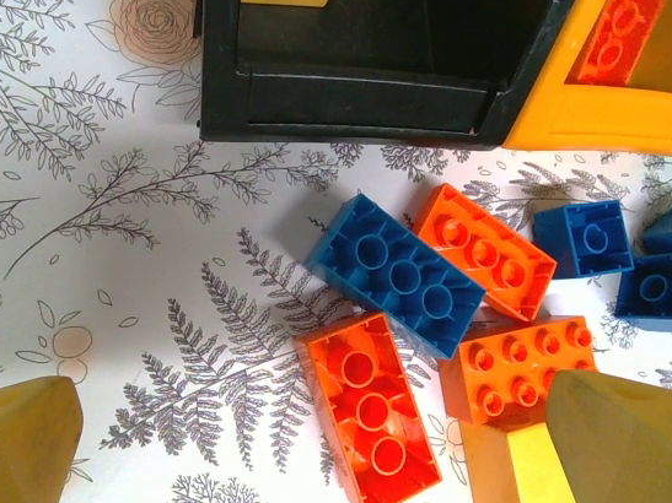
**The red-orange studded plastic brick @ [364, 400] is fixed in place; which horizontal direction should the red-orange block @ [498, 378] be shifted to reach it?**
Left.

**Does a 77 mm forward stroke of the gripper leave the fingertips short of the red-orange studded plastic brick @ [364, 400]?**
No.

